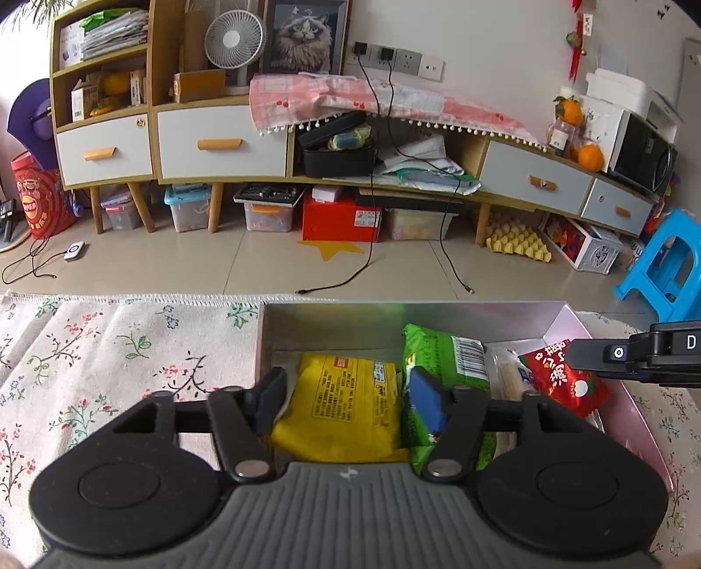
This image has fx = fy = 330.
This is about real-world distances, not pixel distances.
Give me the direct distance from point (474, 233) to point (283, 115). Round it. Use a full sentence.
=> Measured in 3D, the distance from point (474, 233) to point (283, 115) is 76 centimetres.
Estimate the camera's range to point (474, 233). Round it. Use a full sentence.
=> The depth of point (474, 233) is 109 centimetres.
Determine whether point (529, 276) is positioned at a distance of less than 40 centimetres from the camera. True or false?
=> false
